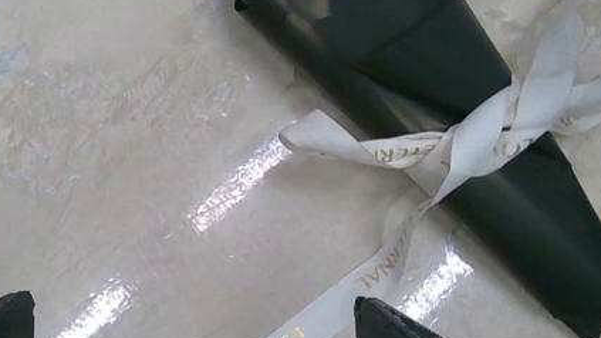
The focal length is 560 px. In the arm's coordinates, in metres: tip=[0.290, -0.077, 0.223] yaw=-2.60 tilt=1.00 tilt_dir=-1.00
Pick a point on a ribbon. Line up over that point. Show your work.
Ribbon: at (439, 146)
Where the gripper would land: (219, 304)
Gap right in the picture ≈ 0.127 m
Gap up in the picture ≈ 0.088 m
Picture right, in the arm's axes = (cos(yaw), sin(yaw)) = (cos(-2.60), sin(-2.60)) = (-0.857, -0.516)
Picture up, in the arm's axes = (-sin(yaw), cos(yaw)) = (0.516, -0.857)
Move = gap right · picture right + gap up · picture up = 0.127 · (-0.857, -0.516) + 0.088 · (0.516, -0.857) = (-0.063, -0.141) m
New position = tip + move = (0.290, -0.077) + (-0.063, -0.141) = (0.227, -0.218) m
Length of the move = √((-0.063)² + (-0.141)²) = 0.154 m
Lined up before moving (within 0.02 m)? 0.154 ≥ 0.02, so no
